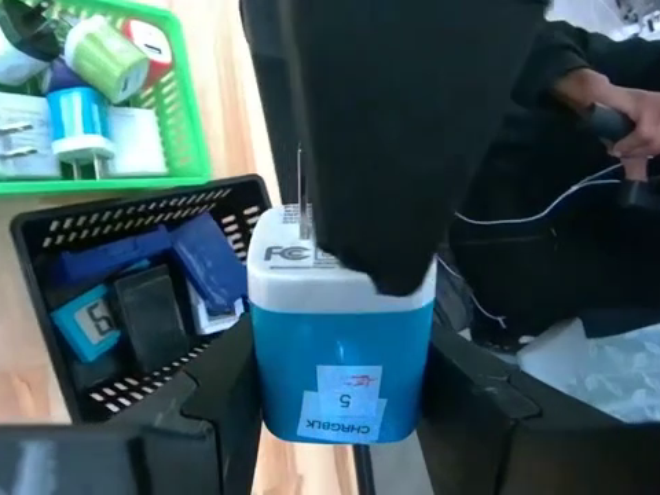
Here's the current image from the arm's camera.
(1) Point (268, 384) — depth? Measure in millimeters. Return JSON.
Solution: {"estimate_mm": 79}
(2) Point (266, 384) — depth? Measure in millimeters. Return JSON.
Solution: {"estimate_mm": 79}
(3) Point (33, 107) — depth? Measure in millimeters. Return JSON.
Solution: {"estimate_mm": 231}
